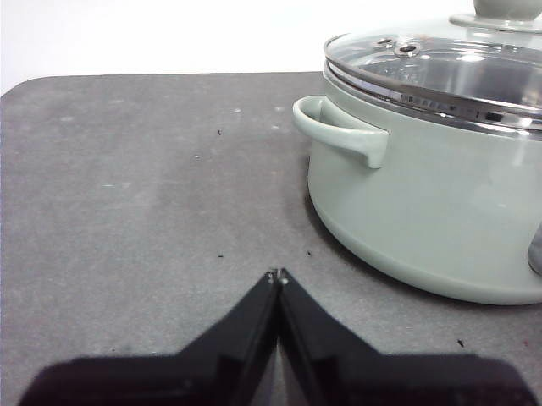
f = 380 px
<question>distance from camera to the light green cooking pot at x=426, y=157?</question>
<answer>213 mm</answer>
